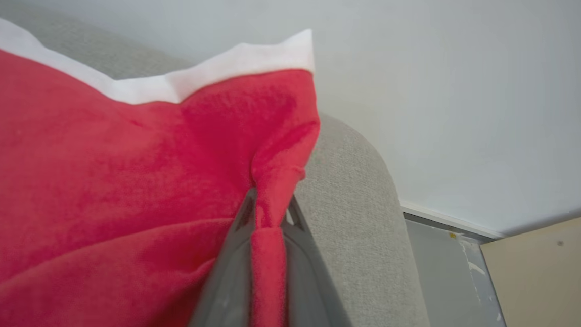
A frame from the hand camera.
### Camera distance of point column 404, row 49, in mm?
The camera is 340 millimeters from point column 404, row 49.

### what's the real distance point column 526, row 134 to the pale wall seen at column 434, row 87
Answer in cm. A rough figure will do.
approx 22 centimeters

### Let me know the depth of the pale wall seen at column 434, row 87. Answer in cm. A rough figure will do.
Roughly 38 centimeters from the viewpoint.

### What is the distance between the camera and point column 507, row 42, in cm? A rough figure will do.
The camera is 33 centimeters from point column 507, row 42.

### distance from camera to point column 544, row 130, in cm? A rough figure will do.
I'd say 43 centimeters.

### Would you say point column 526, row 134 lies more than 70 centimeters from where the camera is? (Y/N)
N.

